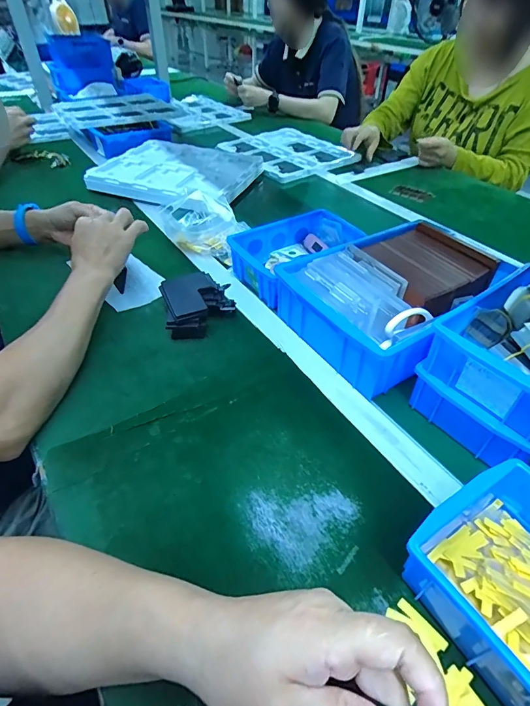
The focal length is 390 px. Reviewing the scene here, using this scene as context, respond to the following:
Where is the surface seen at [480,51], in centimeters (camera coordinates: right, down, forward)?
(59.7, -83.4, 107.8)

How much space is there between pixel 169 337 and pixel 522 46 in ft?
3.982

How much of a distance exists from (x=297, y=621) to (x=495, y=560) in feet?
0.689

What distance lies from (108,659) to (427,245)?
0.665 meters

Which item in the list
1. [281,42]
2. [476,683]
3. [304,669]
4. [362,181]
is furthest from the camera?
[281,42]

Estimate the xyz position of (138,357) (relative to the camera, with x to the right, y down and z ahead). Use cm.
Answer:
(-16.5, 0.6, 50.9)

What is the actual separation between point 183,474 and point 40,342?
0.668ft

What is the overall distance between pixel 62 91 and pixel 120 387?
5.496 ft

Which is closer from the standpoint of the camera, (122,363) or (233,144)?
(122,363)

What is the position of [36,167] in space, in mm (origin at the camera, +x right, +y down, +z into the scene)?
(-622, -505, 1059)

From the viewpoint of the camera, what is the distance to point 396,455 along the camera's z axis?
40.0 centimetres

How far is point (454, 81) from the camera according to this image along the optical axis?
115.2cm

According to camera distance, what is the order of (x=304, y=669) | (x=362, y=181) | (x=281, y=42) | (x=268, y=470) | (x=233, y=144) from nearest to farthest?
(x=304, y=669)
(x=268, y=470)
(x=362, y=181)
(x=233, y=144)
(x=281, y=42)

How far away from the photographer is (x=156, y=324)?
54.1 centimetres

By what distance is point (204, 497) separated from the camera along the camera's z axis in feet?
1.201

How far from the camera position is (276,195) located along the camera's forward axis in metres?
1.352

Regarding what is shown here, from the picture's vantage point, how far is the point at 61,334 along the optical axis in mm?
426

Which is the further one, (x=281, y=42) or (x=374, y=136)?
(x=281, y=42)

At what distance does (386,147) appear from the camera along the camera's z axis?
1217 mm

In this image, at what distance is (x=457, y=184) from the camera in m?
1.015

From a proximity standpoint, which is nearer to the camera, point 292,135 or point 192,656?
point 192,656

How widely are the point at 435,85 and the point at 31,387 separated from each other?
1385mm

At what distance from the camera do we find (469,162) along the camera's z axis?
1090mm
